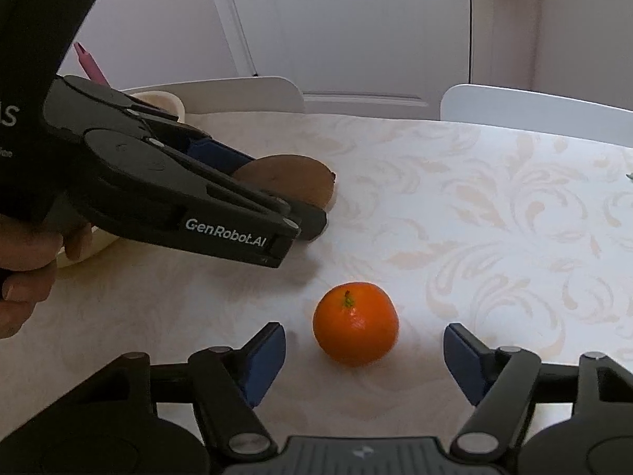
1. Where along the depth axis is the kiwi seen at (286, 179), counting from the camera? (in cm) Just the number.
21
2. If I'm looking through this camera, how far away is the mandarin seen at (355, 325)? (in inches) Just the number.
6
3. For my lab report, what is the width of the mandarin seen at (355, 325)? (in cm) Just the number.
4
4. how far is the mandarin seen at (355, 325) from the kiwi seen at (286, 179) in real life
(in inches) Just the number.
4
